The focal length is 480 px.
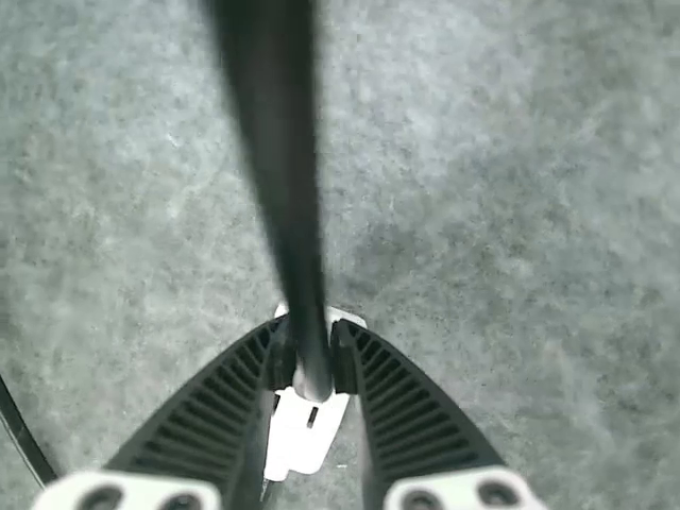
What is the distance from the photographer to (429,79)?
155 mm

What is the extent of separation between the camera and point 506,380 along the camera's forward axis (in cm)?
15.8

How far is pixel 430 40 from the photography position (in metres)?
0.155

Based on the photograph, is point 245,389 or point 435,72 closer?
point 245,389

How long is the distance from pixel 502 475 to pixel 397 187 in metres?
0.098

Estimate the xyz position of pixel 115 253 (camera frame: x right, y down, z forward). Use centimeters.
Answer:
(-7.8, -0.1, 16.0)

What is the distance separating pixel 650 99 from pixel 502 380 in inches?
4.04

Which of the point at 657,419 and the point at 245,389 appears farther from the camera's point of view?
the point at 657,419

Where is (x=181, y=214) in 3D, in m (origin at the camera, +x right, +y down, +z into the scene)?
(-0.056, -0.014, 0.159)

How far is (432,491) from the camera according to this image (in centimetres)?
7.5

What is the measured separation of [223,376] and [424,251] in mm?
80

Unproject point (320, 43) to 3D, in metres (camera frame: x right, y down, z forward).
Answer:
(-0.010, -0.068, 0.154)

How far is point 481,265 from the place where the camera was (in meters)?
0.157

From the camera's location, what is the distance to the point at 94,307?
161 mm

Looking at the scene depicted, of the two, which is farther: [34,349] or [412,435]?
[34,349]

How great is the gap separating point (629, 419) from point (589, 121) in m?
0.098

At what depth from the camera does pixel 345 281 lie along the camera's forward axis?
0.158 meters

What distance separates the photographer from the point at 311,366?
4.86 inches

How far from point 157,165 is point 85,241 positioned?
35mm

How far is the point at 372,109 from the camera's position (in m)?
0.156

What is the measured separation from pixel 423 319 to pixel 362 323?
2.0cm
